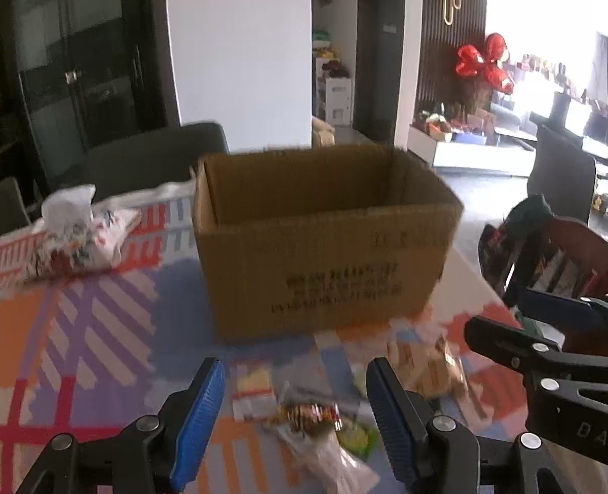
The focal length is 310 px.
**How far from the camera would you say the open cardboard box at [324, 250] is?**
around 244 millimetres

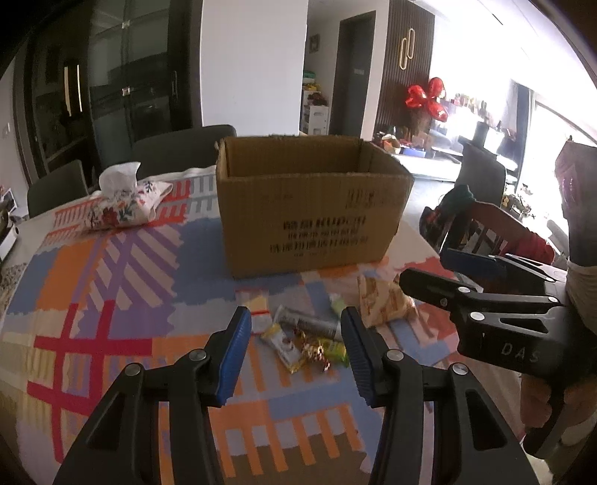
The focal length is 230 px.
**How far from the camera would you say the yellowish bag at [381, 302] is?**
around 256 millimetres

